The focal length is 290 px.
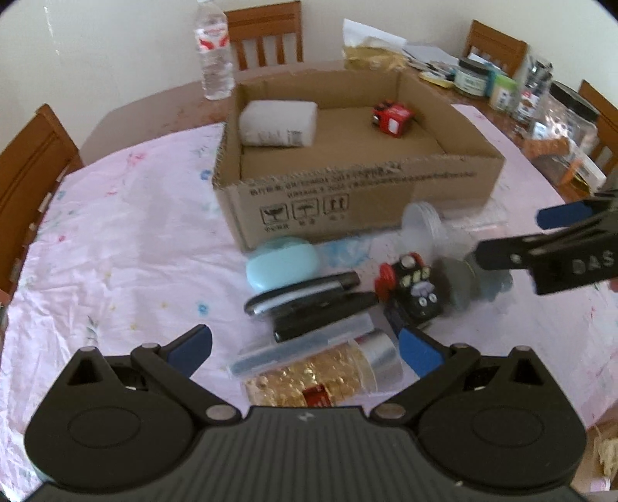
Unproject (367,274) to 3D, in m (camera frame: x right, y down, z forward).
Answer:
(0.050, 0.012, 0.232)

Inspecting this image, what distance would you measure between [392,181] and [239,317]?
157 mm

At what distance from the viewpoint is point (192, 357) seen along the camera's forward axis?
0.370ft

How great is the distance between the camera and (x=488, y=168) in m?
0.206

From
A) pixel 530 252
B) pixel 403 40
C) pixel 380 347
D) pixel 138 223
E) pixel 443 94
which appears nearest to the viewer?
pixel 530 252

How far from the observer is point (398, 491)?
0.116ft

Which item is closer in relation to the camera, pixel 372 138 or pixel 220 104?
pixel 372 138

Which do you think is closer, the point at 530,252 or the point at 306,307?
the point at 530,252

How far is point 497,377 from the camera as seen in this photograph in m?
0.066

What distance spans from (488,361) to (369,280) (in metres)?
0.151

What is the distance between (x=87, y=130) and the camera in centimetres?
103.0

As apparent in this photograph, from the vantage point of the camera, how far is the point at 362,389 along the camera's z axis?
0.150 metres

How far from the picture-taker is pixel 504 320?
19.7 cm

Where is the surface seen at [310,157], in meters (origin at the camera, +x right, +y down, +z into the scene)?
(0.005, -0.112, 0.300)

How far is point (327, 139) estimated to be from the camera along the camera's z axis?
325 mm

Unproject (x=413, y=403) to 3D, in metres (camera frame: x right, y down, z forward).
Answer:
(0.027, 0.036, 0.062)

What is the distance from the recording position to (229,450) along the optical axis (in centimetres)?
4.6

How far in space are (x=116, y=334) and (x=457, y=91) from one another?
696mm

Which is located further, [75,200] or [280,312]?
[75,200]

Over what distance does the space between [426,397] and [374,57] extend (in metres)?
0.594

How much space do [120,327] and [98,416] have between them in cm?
19.7

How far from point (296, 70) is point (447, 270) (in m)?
0.571

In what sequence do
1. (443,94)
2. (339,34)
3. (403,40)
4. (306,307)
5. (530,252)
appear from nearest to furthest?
1. (530,252)
2. (306,307)
3. (403,40)
4. (443,94)
5. (339,34)
